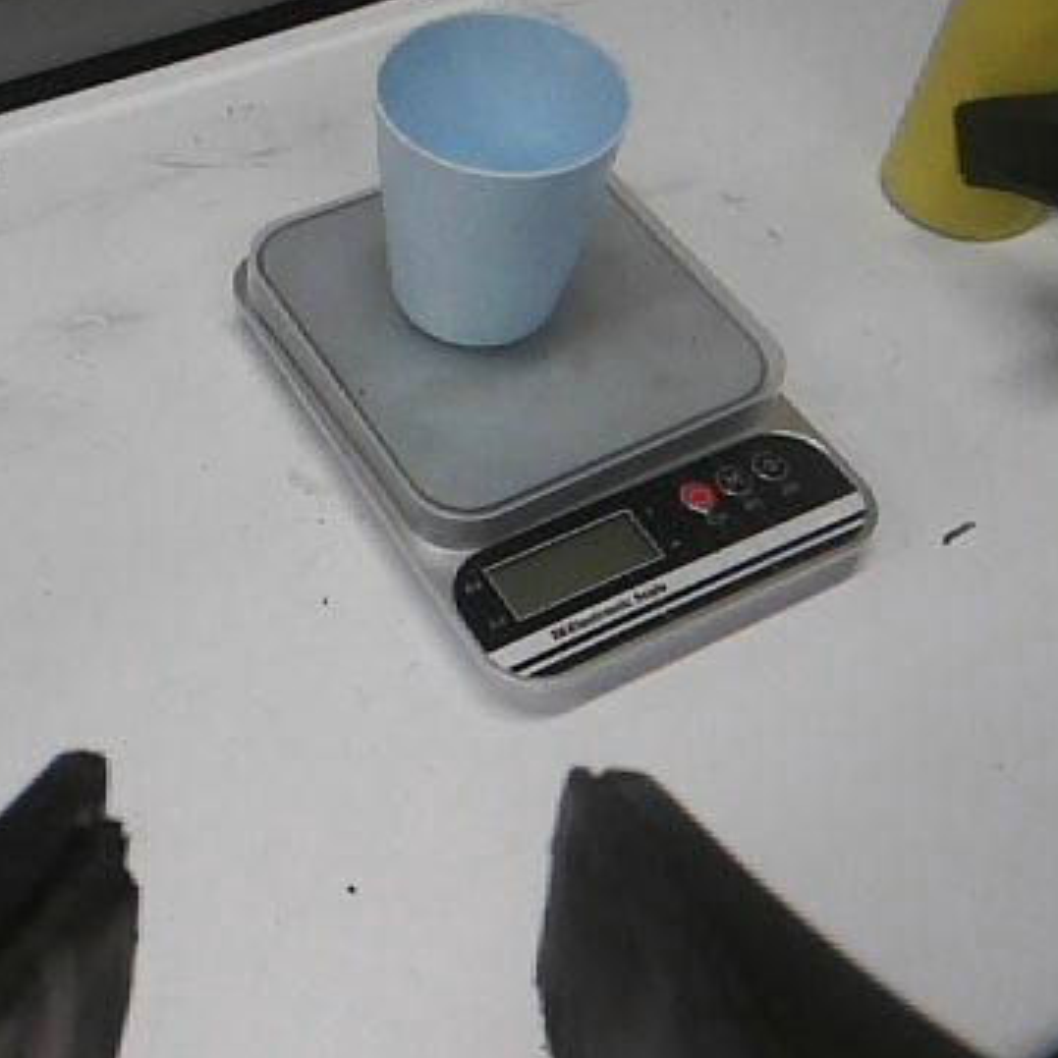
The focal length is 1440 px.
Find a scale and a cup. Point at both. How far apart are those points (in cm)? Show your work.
Scale: pixel (608, 493), depth ≈ 46.2 cm
Cup: pixel (502, 107), depth ≈ 45.7 cm
Difference in the image plane ≈ 12.7 cm
Depth difference = 46.2 − 45.7 = 0.5 cm
Distance = √(difference in the image plane² + depth difference²) = √(12.7² + 0.5²) = 12.7 cm
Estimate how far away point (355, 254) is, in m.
0.499
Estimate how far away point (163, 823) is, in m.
0.413
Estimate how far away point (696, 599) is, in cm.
44.2
